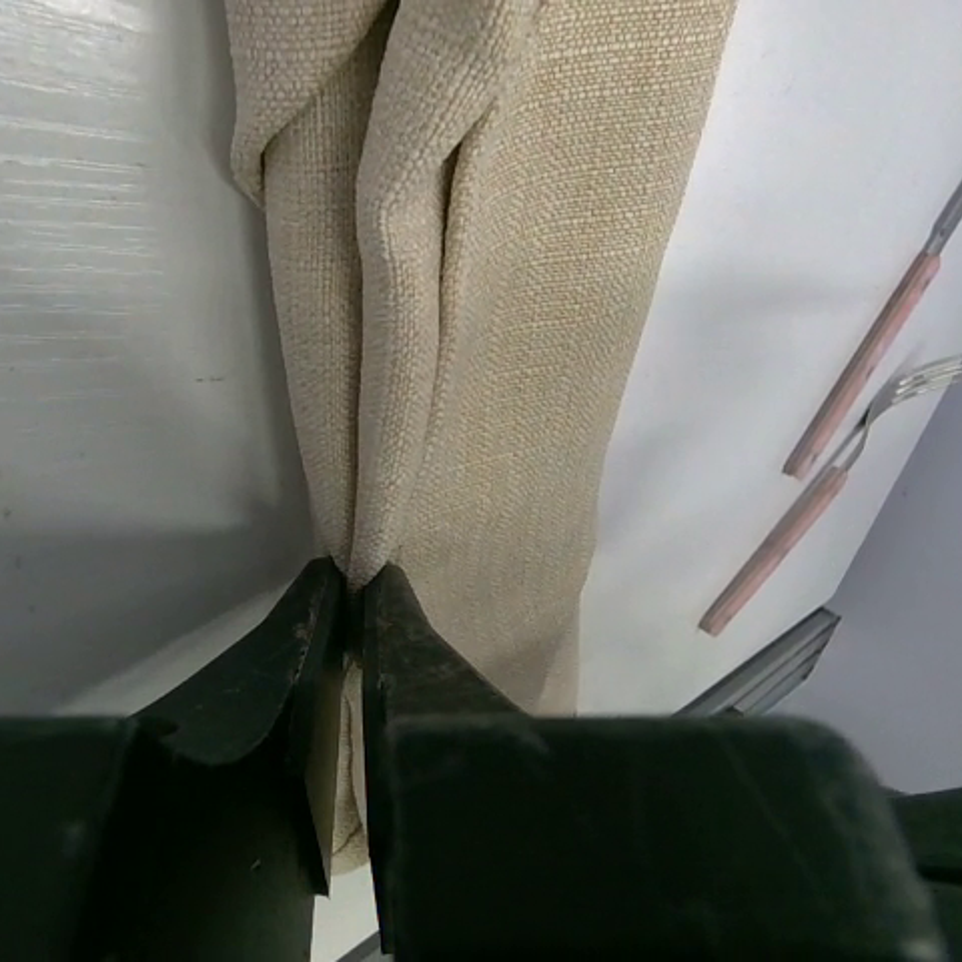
Q1. How should I move, left or right, to get my gripper in line with the fork @ <944, 371>? Reply in plain English.
A1. Right for the fork @ <944, 371>.

Q2. The soft beige woven napkin @ <463, 165> closer than 40 mm to the fingertips?
A2. No

Q3. How far forward along the tool axis does the fork @ <944, 371> sit relative to the gripper's fingertips? A rough figure will do. Reply in plain English.
A3. 244 mm.

